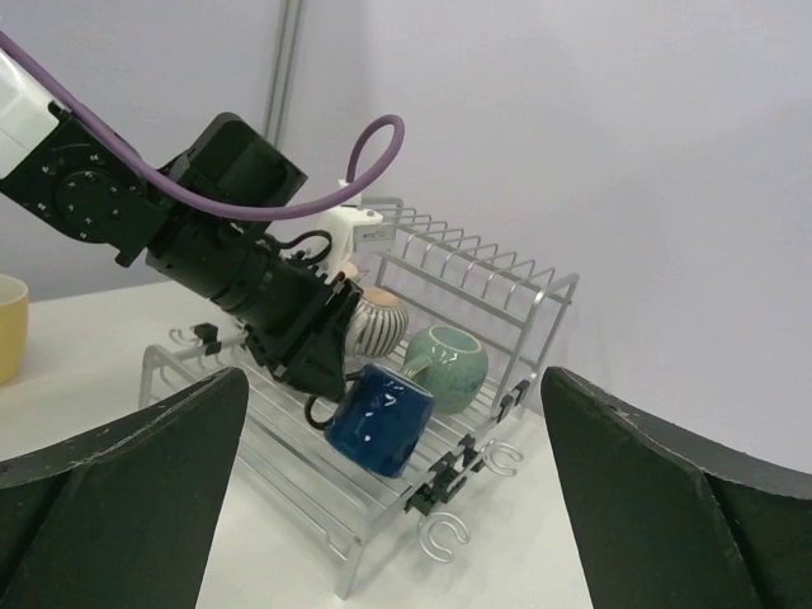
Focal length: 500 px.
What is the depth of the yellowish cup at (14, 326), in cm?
53.6
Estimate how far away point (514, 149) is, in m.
0.729
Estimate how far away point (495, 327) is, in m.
0.780
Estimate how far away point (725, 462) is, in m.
0.079
